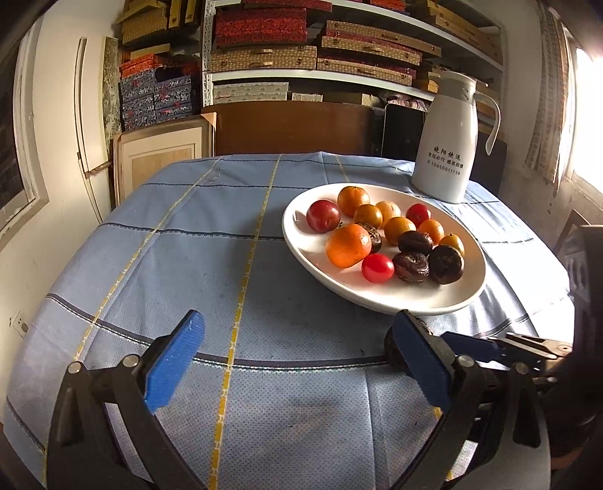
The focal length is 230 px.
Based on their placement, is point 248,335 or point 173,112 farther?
point 173,112

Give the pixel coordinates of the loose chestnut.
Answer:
(390, 348)

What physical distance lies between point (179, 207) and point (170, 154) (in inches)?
35.79

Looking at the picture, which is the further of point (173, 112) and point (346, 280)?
point (173, 112)

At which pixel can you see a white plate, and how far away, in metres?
(433, 297), 0.202 metres

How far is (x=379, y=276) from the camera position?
0.207 meters

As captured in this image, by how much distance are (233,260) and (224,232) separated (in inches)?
2.35

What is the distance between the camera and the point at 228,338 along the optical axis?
17.5 cm

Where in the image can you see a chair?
[571, 222]

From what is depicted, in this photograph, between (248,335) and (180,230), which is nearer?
(248,335)

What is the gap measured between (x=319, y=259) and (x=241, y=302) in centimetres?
9.1

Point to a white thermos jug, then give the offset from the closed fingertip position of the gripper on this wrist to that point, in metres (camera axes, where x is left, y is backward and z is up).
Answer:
[449,139], offset (-0.312, -0.236, 0.260)

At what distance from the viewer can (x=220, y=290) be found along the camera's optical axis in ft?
0.711

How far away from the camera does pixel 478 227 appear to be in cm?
35.4

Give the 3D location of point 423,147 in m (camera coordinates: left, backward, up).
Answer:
(-0.278, -0.427, 0.223)

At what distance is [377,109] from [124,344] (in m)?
1.336

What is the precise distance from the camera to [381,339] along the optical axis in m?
0.178

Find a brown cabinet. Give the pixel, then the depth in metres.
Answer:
(294,128), 1.072 metres

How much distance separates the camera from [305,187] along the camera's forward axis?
0.425 m

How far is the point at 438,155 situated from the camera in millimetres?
395

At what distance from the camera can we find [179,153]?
101.2 cm

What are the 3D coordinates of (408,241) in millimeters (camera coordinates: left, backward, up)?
(-119, -231, 8)
